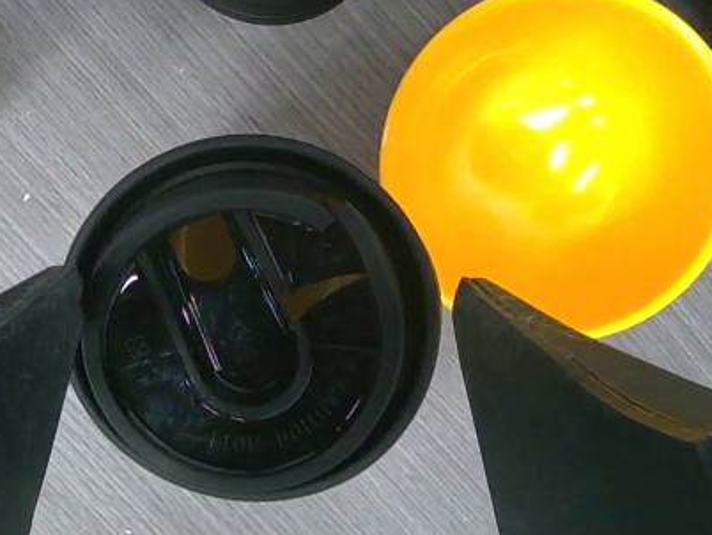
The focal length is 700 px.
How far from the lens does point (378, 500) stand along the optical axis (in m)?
0.298

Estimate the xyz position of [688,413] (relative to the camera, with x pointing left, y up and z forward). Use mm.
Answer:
(-36, -16, 82)

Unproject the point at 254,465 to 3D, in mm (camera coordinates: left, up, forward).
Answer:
(23, -44, 157)

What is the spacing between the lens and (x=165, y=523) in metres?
0.291

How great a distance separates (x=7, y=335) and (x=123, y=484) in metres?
0.199

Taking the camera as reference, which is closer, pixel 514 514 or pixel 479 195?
pixel 514 514

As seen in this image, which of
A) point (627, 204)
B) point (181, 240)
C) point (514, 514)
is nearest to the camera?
point (514, 514)

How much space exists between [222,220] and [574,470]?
85mm

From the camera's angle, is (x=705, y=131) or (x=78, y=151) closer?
(x=705, y=131)

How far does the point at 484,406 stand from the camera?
13.5 centimetres

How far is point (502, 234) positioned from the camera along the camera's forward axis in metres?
0.253

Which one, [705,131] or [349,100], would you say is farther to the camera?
[349,100]

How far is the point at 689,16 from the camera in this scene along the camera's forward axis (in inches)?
10.33

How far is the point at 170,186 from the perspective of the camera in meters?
0.150

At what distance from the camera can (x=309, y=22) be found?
0.257 meters

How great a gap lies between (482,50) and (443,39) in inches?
1.01

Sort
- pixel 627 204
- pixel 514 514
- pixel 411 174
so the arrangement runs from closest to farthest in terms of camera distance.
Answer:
pixel 514 514 < pixel 411 174 < pixel 627 204

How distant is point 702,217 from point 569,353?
0.500 ft

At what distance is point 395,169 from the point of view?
0.708 ft

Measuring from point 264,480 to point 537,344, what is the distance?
7.7 centimetres

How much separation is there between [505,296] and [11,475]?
0.300 ft

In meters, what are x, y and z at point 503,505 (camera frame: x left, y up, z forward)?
(-0.025, -0.040, 0.125)

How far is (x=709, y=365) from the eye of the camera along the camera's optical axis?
302 mm
